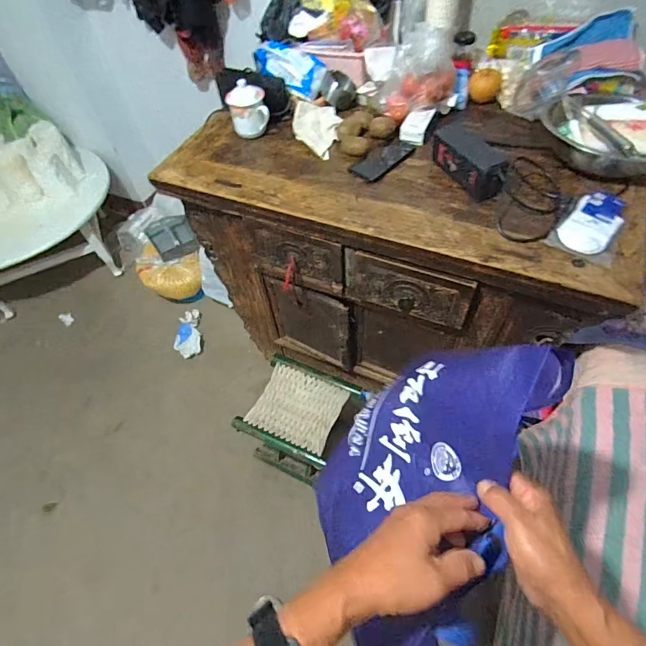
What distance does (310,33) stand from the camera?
96.2 centimetres

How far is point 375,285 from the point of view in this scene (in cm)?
88.0

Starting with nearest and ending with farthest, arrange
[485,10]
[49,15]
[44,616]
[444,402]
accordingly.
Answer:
1. [444,402]
2. [485,10]
3. [44,616]
4. [49,15]

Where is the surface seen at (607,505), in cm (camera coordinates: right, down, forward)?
(51.0, 32.8, 71.7)

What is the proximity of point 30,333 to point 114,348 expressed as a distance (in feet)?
1.225

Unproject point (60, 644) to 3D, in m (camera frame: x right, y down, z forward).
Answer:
(-0.728, 0.893, 1.092)

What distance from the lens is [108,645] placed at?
43.16 inches

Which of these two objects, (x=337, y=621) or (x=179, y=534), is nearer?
(x=337, y=621)

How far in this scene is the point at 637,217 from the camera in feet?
2.462

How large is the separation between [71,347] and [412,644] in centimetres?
163.4

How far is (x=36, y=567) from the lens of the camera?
1.201 m

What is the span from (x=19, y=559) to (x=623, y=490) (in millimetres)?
1616

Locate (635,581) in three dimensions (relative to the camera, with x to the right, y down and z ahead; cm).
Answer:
(50.6, 41.8, 64.5)

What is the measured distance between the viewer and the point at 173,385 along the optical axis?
1467 mm

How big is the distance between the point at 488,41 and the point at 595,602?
1129mm

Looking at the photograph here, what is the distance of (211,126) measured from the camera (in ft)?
3.434

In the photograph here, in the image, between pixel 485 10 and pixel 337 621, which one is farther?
pixel 485 10

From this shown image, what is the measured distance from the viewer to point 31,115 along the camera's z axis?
1.589 m

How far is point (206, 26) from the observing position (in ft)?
3.982

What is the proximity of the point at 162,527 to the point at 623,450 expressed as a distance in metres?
1.280

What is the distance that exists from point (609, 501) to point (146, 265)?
158.0cm

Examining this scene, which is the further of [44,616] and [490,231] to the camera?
[44,616]

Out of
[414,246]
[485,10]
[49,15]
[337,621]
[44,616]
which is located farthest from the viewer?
[49,15]
